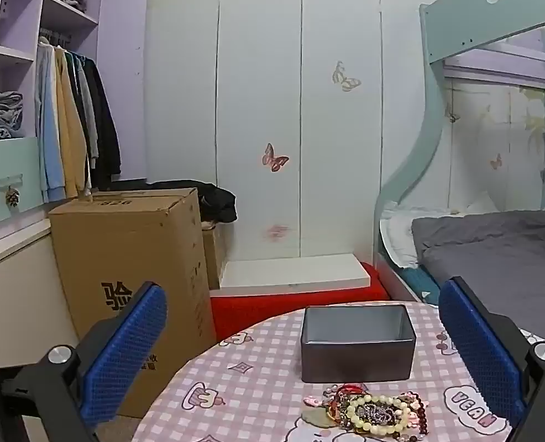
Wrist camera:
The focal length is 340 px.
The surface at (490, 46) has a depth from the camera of 3ft.
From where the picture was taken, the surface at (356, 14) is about 5ft away.
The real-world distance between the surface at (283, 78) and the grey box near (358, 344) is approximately 4ft.
